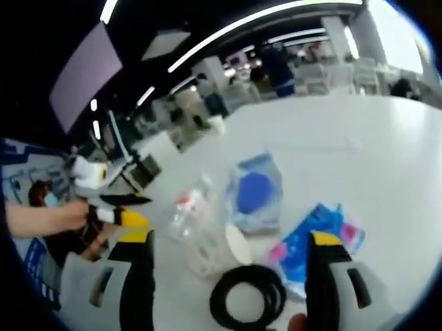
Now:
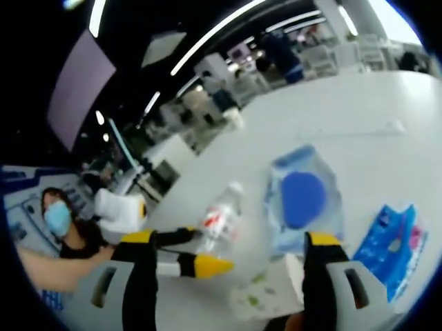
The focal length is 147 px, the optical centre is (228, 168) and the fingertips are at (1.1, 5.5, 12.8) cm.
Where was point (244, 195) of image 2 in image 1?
[212, 186]
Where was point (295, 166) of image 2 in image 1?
[255, 168]
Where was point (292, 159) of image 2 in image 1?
[253, 163]
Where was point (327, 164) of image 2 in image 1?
[278, 168]
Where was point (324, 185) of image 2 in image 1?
[273, 184]
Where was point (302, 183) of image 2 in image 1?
[256, 181]
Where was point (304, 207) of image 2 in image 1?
[254, 198]
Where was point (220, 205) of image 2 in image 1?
[191, 191]
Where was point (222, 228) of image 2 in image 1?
[190, 207]
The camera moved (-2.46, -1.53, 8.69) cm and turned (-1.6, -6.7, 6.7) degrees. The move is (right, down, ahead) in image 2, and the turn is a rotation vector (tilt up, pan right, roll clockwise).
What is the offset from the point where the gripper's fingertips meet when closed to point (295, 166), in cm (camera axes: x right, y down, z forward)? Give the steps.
Same point in image 1: (255, 168)
Lens distortion: too large to triangulate
Estimated depth ≈ 26.8 cm
Right of the camera ≈ 13.3 cm
Down from the camera ≈ -0.4 cm
From the fingertips = (right, down, depth) − fingertips = (13.3, -0.4, 26.8) − (1.1, 5.5, 12.8) = (12.2, -5.9, 14.0) cm
Would the fingertips close on that exact spot? no
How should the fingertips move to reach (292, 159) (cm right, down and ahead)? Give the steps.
Same point in image 1: (253, 163)
Lens distortion: too large to triangulate
Estimated depth ≈ 27.9 cm
Right of the camera ≈ 13.1 cm
Down from the camera ≈ -1.8 cm
From the fingertips = (right, down, depth) − fingertips = (13.1, -1.8, 27.9) − (1.1, 5.5, 12.8) = (12.0, -7.3, 15.1) cm
Would the fingertips close on that exact spot? no
